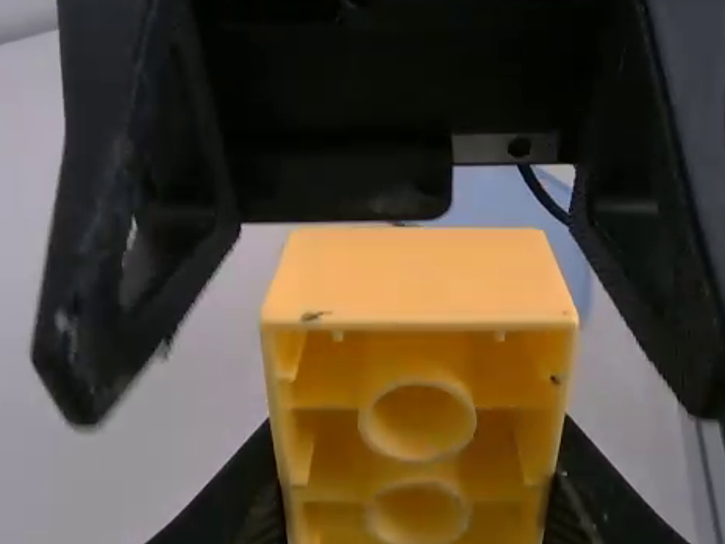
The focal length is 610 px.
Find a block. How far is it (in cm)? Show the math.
Pixel: (419, 299)
Endpoints: (267, 403), (566, 403)
Size in pixels = 566 − 267 = 299 px
Actual size ≈ 3.1 cm
Distance = focal length × actual size / size in pixels = 610 × 3.1 / 299 = 6.3 cm
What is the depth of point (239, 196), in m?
0.140
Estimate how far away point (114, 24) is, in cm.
9.2
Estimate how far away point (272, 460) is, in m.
0.072
